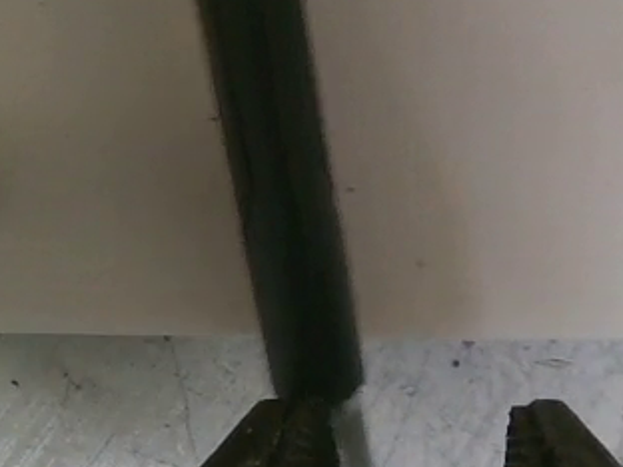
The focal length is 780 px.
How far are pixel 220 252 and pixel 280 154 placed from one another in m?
0.017

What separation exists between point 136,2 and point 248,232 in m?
0.035

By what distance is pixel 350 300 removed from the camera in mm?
121

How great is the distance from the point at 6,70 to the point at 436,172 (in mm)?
62

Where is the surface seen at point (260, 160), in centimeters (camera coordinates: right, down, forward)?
(-0.7, -1.0, 11.2)

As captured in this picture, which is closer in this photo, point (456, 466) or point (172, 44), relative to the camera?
point (172, 44)

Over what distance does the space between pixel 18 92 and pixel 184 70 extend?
0.021 m

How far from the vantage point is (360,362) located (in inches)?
4.91

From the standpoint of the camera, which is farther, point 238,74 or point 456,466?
point 456,466

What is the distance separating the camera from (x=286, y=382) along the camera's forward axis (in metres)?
0.120

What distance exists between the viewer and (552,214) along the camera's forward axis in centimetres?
12.6

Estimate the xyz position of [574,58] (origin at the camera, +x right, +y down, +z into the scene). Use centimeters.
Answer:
(4.3, -2.9, 12.2)

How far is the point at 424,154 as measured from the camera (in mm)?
120

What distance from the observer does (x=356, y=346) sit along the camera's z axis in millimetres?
123

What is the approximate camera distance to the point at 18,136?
4.24 inches

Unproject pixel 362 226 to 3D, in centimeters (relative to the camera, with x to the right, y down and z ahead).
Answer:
(0.8, -0.1, 12.0)

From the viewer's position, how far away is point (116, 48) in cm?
10.8

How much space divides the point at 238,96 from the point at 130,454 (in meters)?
0.054

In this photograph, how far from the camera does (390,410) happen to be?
0.128m
